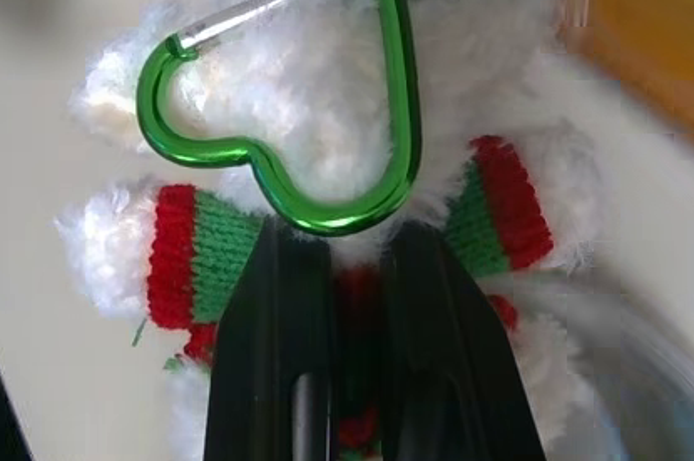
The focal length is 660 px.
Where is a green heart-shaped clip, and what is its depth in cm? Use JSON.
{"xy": [204, 152], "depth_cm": 9.4}
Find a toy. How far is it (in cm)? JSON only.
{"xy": [293, 81], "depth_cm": 9.0}
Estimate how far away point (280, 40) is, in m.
0.092
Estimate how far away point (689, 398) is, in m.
0.196
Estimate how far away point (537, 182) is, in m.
0.105
